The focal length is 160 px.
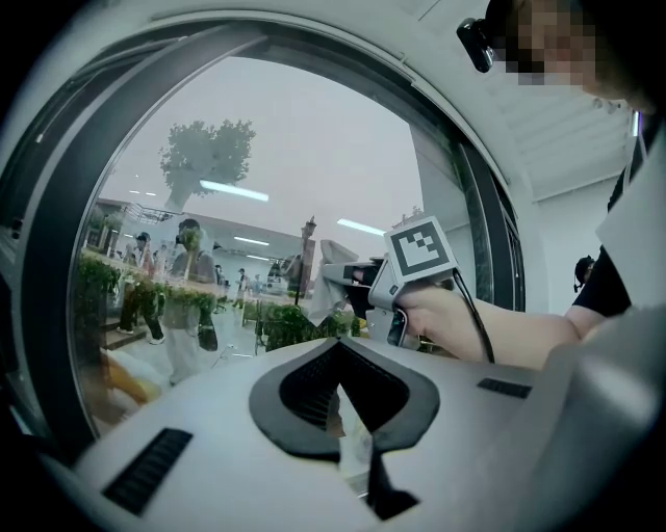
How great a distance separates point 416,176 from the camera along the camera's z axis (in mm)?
808

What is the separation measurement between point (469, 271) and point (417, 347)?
0.978 m

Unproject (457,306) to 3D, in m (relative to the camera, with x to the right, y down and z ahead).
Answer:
(0.137, 0.049, 0.147)

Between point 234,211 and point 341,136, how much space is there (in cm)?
58.9

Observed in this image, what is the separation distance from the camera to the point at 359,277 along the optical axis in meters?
0.212

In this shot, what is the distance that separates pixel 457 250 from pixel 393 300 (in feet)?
3.234

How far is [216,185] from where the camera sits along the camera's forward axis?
0.445 meters

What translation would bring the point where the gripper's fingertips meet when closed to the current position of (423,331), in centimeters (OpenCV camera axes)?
(9.8, 3.1, 5.7)

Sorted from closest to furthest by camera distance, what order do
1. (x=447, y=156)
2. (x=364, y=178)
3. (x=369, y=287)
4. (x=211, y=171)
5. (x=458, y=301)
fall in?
(x=458, y=301)
(x=369, y=287)
(x=211, y=171)
(x=364, y=178)
(x=447, y=156)

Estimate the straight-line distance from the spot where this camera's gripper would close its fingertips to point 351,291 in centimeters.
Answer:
13.6

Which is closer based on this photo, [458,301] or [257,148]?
[458,301]

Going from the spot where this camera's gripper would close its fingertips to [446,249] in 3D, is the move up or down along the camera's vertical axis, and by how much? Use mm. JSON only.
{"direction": "up", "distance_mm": 67}

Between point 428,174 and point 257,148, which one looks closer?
point 257,148

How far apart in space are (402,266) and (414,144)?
1.157 meters

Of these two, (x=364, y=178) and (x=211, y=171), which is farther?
(x=364, y=178)

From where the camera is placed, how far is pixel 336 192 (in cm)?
59.9

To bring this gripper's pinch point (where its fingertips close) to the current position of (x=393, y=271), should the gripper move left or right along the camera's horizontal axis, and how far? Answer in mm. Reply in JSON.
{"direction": "right", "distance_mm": 56}

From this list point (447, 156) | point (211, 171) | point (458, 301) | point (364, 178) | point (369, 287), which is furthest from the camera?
point (447, 156)

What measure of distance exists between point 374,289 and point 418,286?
0.168 feet

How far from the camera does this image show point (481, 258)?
0.762 metres

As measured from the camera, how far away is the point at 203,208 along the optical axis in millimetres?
425

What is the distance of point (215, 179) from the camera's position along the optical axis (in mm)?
442

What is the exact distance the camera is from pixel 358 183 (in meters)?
0.639

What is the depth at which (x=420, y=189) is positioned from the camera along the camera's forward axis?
80.7 cm

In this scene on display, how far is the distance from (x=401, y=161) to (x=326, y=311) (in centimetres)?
93.1

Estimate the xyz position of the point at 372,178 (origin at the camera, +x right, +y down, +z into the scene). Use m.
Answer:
(0.172, -0.397, 0.673)

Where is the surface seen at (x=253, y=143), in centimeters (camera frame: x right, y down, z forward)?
(-32.4, -47.3, 49.3)
